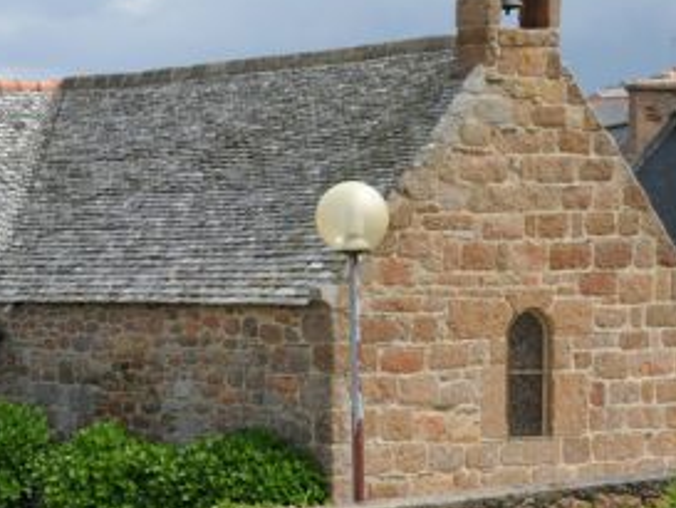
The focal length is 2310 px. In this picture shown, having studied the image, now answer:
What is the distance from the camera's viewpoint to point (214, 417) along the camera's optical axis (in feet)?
77.6

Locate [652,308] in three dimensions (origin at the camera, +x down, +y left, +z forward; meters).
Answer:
(0.58, -3.35, 24.91)

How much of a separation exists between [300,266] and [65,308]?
11.8 feet

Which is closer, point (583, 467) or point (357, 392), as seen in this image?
point (357, 392)

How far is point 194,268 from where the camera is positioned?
24.3m

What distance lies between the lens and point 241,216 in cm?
2473

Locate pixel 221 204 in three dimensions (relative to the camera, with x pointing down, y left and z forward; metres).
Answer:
(-0.54, 1.27, 25.23)

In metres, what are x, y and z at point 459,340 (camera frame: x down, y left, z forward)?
(0.87, -1.22, 23.40)

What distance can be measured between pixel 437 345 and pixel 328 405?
1.45 metres

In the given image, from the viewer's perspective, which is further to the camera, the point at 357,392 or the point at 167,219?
the point at 167,219

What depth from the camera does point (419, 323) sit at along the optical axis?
2303 centimetres

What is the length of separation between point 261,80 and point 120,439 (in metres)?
5.39

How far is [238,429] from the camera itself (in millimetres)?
23340

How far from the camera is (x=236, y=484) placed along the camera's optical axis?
22286 millimetres

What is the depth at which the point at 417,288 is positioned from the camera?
75.4 ft

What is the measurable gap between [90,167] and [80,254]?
2064mm

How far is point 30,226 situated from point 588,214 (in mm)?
6880

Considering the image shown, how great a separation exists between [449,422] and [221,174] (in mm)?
4351

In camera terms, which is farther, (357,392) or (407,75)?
(407,75)

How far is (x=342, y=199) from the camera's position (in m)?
18.3

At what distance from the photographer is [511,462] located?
935 inches
